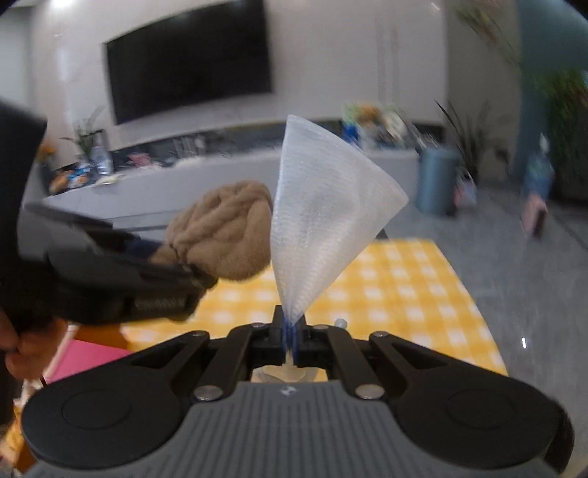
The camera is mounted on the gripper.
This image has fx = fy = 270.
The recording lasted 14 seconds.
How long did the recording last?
The recording lasted 14 seconds.

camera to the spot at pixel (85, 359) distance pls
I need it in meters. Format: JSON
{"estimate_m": 0.23}

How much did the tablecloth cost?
Can't tell from the photo.

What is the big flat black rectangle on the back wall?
It is a television screen.

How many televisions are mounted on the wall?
There is one television on the wall.

